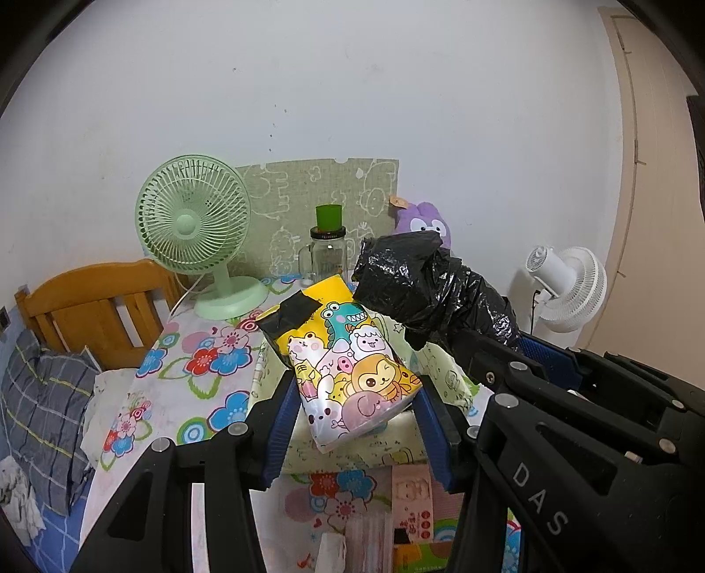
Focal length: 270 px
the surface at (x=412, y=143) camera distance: 567 mm
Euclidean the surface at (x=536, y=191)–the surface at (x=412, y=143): 459 mm
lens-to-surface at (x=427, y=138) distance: 565 mm
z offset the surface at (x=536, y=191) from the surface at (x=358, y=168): 93 mm
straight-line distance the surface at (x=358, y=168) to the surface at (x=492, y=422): 637 mm
